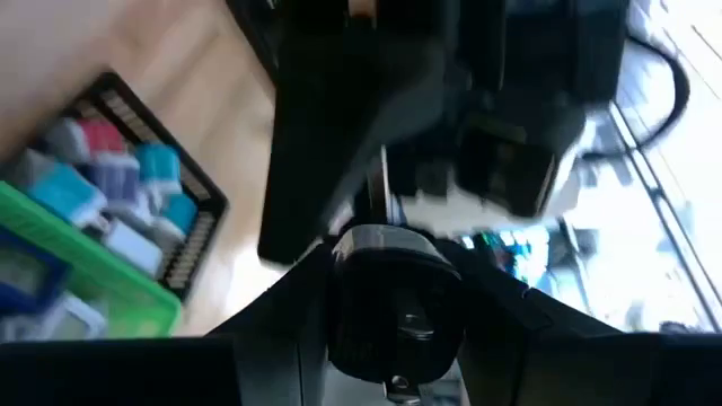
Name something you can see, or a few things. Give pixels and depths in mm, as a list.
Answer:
- black tray [125, 192]: 254 mm

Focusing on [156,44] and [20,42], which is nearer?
[20,42]

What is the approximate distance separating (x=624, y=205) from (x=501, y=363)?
402.9 centimetres

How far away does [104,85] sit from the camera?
0.849 feet

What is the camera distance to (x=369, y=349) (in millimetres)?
81

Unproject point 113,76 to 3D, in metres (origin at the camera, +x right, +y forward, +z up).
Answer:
(-0.175, 0.260, 0.089)

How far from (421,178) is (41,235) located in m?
0.219

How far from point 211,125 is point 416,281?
0.410 meters

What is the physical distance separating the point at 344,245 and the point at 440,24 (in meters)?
0.076

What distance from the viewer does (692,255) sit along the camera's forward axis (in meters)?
2.811

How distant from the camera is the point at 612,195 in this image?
3.421 m

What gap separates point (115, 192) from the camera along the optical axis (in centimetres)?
25.0

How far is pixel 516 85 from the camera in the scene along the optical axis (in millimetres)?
173

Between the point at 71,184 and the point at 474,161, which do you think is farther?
the point at 71,184

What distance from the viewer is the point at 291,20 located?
133 millimetres

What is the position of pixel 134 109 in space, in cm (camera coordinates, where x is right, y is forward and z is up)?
(-17.0, 27.7, 6.9)

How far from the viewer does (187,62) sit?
0.405 m

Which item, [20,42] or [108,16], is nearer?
[20,42]
